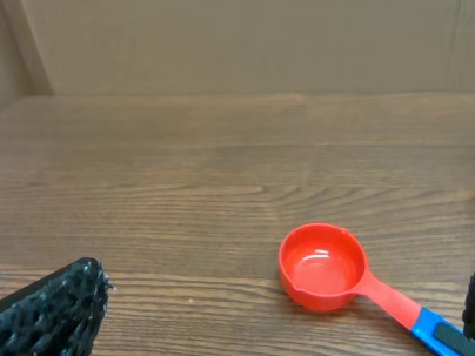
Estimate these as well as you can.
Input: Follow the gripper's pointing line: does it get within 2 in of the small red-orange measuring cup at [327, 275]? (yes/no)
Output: no
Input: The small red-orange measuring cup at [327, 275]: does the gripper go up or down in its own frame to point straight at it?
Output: Down.
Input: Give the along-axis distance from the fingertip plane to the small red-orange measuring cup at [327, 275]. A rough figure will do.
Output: Approximately 14 cm.
